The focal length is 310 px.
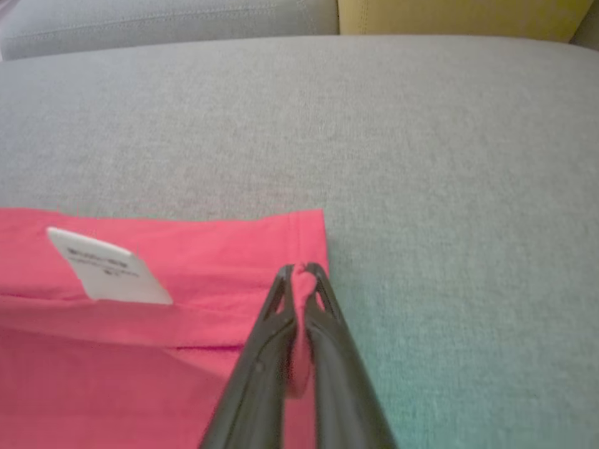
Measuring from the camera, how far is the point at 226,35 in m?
0.460

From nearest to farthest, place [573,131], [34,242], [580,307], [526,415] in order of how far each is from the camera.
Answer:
[526,415]
[580,307]
[34,242]
[573,131]

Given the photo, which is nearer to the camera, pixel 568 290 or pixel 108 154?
pixel 568 290

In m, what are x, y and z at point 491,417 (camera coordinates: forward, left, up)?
(0.122, -0.081, -0.081)

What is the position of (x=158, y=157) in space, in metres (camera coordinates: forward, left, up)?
(0.210, 0.095, 0.045)

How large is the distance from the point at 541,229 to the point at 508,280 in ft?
0.132

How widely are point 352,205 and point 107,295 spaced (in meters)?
0.135

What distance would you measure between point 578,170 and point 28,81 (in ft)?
1.513

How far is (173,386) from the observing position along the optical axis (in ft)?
0.434

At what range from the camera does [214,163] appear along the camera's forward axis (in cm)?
20.4

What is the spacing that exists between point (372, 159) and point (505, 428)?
15.4 centimetres

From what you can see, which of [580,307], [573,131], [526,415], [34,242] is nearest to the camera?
[526,415]

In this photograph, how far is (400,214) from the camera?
0.177 metres

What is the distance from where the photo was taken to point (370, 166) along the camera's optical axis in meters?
0.197

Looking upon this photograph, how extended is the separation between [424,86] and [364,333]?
200 mm

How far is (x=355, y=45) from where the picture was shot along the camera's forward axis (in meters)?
0.297

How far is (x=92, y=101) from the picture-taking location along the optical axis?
25.8 cm

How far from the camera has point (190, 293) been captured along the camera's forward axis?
0.491ft

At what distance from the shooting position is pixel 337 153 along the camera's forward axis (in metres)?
0.205

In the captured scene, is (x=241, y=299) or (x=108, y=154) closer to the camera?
(x=241, y=299)

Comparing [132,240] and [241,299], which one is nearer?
[241,299]

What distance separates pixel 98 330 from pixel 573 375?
0.219 meters

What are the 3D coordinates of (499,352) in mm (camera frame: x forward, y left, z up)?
(135, -91, -58)
